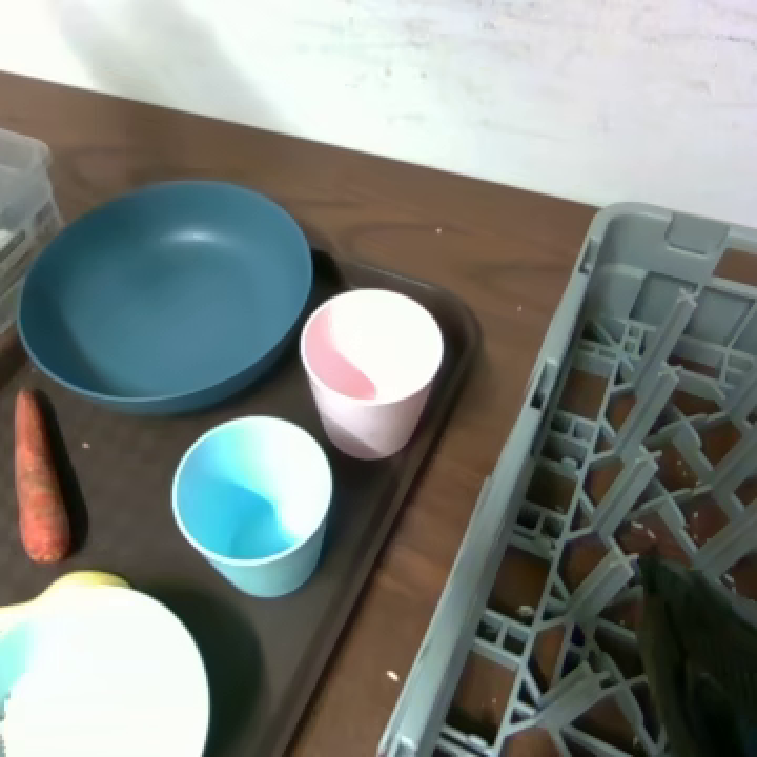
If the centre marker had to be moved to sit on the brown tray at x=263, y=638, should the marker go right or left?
left

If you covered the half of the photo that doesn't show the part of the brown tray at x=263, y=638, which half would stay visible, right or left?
left

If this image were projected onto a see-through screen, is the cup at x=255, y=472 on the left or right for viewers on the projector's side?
left

